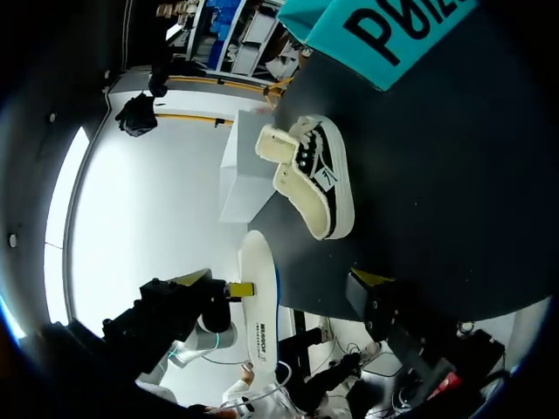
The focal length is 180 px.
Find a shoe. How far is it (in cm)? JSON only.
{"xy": [311, 176], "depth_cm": 27.4}
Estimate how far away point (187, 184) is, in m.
1.627
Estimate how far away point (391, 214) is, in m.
0.222
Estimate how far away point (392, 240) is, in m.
0.218
